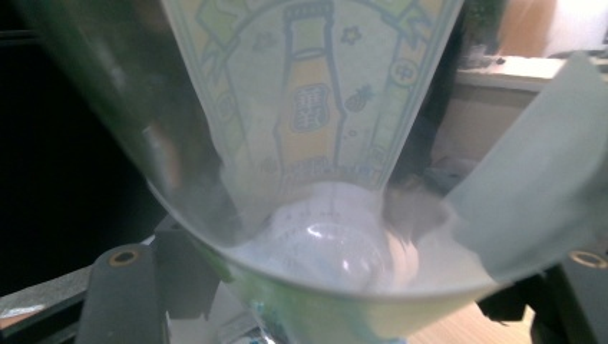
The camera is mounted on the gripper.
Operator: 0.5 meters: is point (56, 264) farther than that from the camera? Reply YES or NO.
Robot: YES
